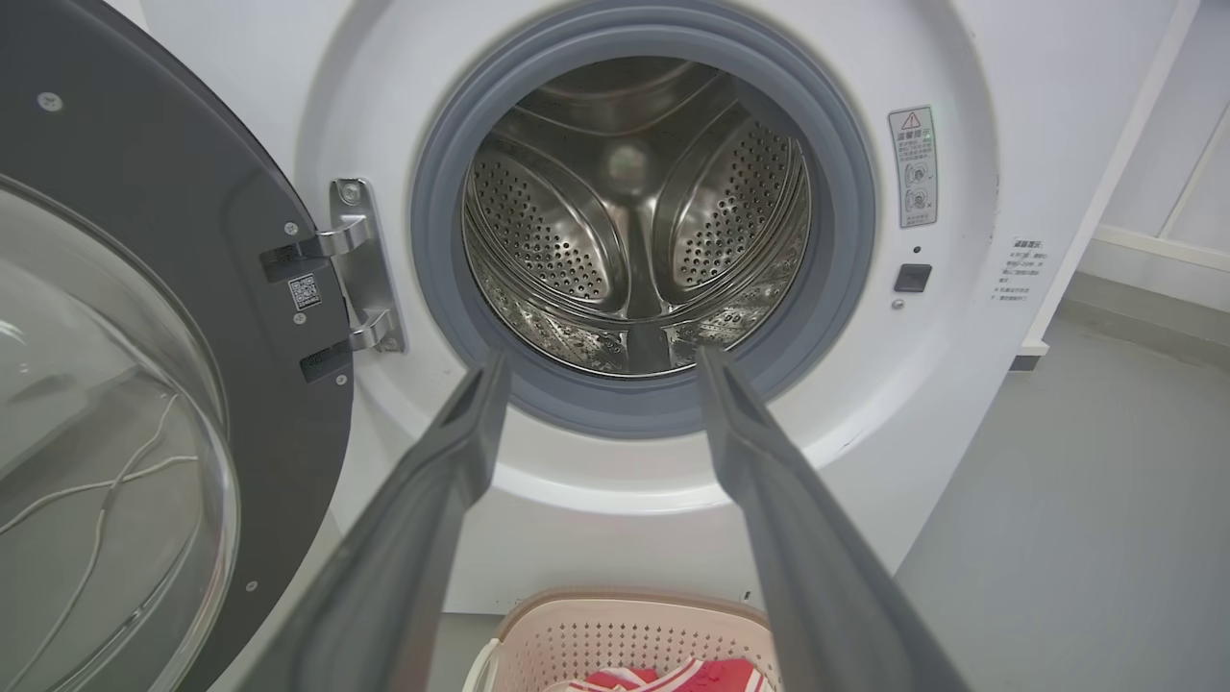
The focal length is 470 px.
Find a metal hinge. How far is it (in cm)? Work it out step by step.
Pixel: (348, 243)
Edge pixels: (329, 186), (366, 348)
Span in the image = √((366 - 329)² + (348 - 186)²) = 166 px
Physical span ≈ 11.8 cm
Depth = focal length × physical span / span in the image = 470 × 11.8 / 166 = 33.4 cm
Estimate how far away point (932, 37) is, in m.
0.265
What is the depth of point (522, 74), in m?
0.287
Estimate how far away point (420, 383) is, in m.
0.412
